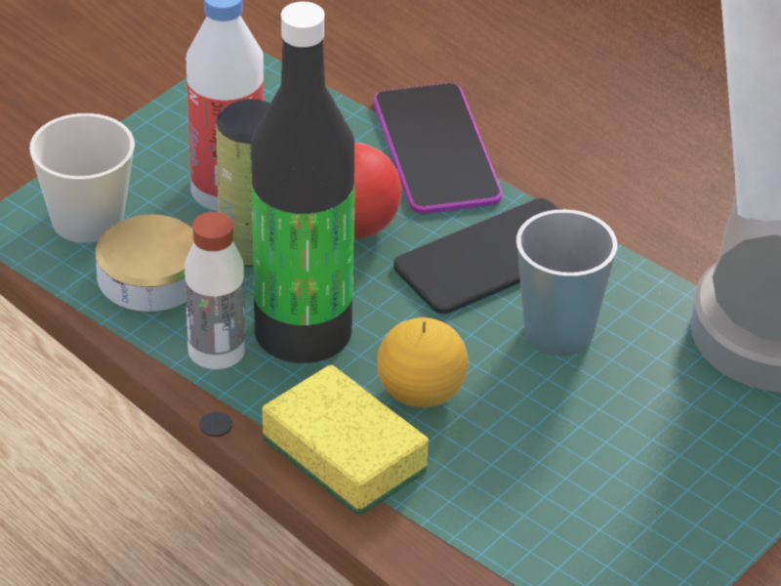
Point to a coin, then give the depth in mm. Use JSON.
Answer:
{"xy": [216, 424], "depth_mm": 1979}

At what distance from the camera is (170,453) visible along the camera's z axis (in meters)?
3.04

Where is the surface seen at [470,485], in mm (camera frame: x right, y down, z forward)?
(58, 141, 1939)

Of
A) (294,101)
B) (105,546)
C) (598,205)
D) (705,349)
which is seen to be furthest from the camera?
(105,546)

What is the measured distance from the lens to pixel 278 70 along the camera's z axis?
7.561 ft

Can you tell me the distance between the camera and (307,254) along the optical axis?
1.96m

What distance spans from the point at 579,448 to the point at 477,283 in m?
0.19

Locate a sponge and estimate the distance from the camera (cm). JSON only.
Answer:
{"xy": [345, 439], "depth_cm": 192.2}

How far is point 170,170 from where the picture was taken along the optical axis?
7.219 feet

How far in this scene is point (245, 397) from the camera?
2.00 meters

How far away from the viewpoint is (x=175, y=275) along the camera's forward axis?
2.05m

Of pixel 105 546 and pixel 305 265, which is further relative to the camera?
pixel 105 546

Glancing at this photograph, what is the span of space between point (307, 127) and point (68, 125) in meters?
0.31

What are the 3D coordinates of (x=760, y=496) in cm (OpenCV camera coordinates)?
(27.1, 14.9, 193.7)

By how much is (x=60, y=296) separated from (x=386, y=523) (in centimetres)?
35.0

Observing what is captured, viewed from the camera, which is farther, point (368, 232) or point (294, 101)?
point (368, 232)

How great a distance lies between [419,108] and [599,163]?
16.2cm

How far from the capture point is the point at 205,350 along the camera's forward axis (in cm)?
201.3

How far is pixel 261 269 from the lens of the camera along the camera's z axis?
6.523 feet
